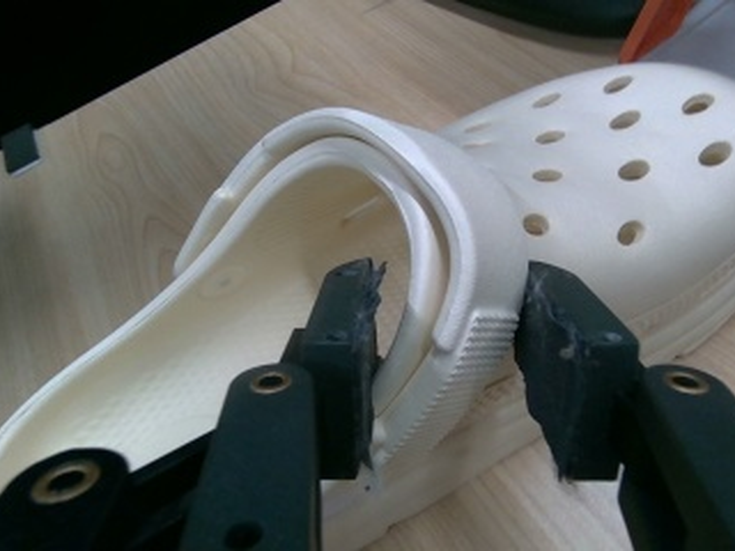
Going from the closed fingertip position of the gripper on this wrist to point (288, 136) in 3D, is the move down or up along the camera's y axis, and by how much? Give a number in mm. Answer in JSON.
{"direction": "up", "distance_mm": 42}

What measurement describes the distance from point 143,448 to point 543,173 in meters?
0.146

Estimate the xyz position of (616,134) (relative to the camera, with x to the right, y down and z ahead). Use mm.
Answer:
(75, -43, 144)

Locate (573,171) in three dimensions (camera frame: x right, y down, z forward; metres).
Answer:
(0.057, -0.029, 0.135)

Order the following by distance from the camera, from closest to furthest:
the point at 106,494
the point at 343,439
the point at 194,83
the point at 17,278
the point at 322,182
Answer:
the point at 106,494, the point at 343,439, the point at 322,182, the point at 17,278, the point at 194,83

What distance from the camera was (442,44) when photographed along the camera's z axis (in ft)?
0.962

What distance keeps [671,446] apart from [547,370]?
2.6 cm

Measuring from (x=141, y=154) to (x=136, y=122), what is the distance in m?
0.035

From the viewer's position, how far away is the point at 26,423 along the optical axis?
0.154 m

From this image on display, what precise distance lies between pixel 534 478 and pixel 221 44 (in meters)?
0.340

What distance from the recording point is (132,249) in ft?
0.850

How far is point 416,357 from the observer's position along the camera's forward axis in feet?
0.290

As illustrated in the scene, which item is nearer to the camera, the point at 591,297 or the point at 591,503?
the point at 591,297

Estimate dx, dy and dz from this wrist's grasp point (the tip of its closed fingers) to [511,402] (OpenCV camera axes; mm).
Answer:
(22, 29, 24)

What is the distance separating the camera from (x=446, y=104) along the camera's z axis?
261mm

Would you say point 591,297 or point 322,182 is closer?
point 591,297

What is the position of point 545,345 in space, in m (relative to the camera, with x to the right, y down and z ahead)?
(0.030, 0.012, 0.083)

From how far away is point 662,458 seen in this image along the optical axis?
0.059m

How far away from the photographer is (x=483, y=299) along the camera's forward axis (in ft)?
0.285

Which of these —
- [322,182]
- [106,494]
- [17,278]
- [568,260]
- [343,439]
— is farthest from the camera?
[17,278]

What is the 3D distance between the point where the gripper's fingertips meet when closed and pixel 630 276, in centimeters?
4.5

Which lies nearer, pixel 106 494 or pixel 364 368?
pixel 106 494

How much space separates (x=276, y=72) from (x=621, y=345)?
0.987ft

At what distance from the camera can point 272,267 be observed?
0.542 feet

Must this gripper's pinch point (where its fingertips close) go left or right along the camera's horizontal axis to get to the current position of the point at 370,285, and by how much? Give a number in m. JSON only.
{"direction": "left", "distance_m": 0.017}

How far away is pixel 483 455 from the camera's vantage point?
15.1 centimetres

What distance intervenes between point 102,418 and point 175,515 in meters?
0.118
